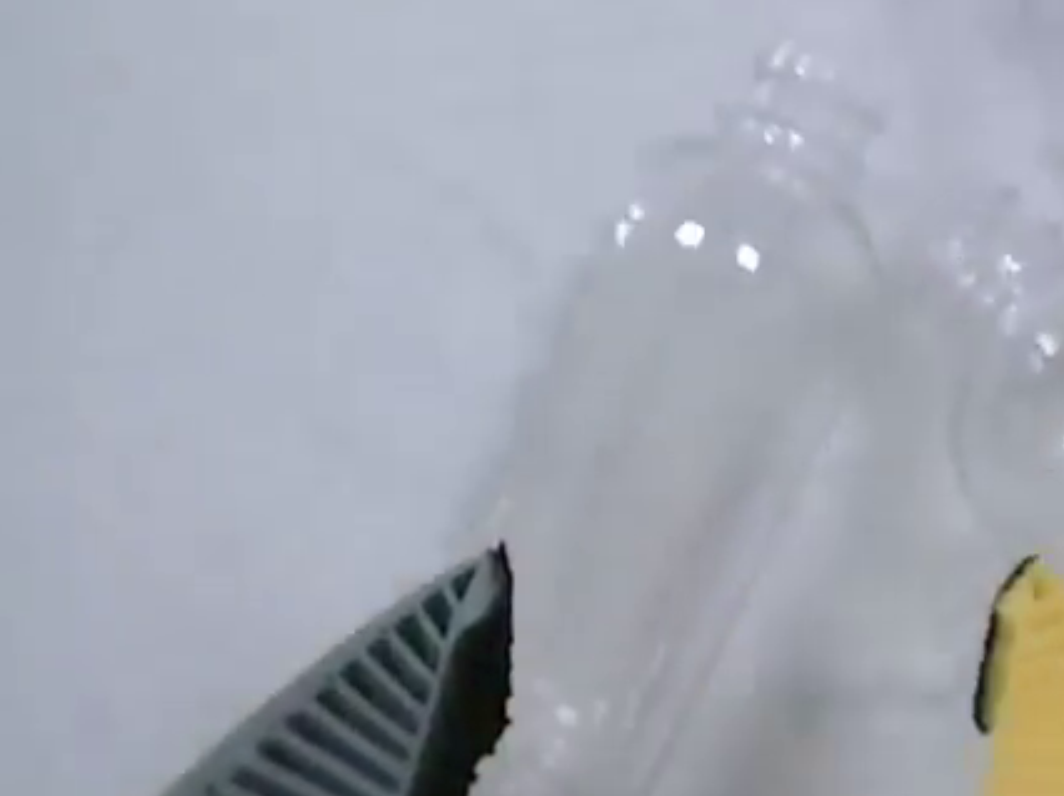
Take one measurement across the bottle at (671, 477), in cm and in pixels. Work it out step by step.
Real size ≈ 4.4 cm
Endpoints: (523, 404), (778, 530)
Size in the image = √((778 - 523)² + (530 - 404)²) = 284 px
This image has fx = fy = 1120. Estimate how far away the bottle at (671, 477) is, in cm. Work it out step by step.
Depth = focal length × real size / size in the image = 1120 × 4.4 / 284 = 17.4 cm
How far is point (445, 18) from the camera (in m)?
0.183
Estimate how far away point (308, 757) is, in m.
0.096
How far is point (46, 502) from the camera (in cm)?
20.0
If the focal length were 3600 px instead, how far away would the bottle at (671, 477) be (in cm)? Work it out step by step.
Depth = focal length × real size / size in the image = 3600 × 4.4 / 284 = 55.8 cm
